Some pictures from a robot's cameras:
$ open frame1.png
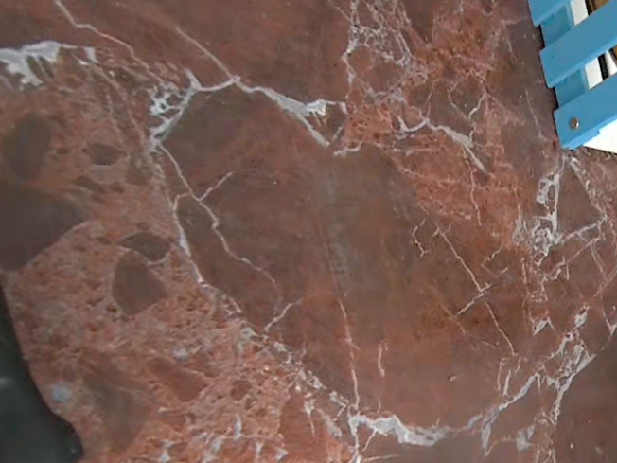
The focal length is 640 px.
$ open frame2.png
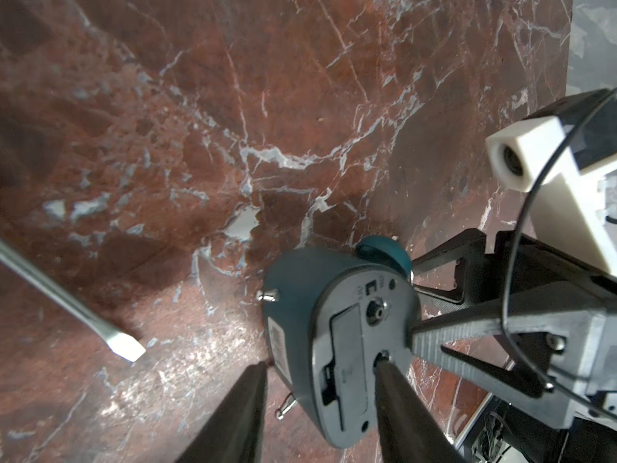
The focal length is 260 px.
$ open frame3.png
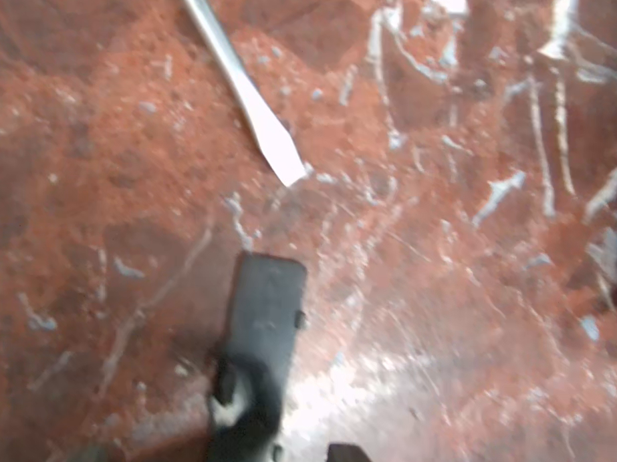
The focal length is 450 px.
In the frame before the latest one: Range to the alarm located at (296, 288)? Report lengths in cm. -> Around 12.4cm.
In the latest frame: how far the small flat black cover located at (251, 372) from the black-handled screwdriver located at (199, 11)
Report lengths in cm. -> Roughly 7.9cm in a straight line.
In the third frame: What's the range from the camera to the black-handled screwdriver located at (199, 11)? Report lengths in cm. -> 9.4cm or so.
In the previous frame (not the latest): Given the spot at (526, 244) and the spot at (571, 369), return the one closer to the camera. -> Closer: the spot at (571, 369)
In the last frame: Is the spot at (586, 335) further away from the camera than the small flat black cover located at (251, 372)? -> yes
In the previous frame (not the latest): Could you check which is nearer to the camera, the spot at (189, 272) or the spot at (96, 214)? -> That's the spot at (96, 214).
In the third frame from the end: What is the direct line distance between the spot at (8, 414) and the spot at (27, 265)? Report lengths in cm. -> About 4.5cm.
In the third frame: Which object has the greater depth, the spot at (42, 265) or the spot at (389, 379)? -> I'd go with the spot at (389, 379).
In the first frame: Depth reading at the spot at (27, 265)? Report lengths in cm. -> That's 20.9cm.
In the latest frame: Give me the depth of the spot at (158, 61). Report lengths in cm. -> It's about 9.5cm away.
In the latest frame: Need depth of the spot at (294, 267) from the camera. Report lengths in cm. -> 11.4cm, roughly.
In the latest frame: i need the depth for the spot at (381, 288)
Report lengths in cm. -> 12.6cm or so.
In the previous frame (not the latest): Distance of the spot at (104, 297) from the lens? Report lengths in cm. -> That's 11.2cm.
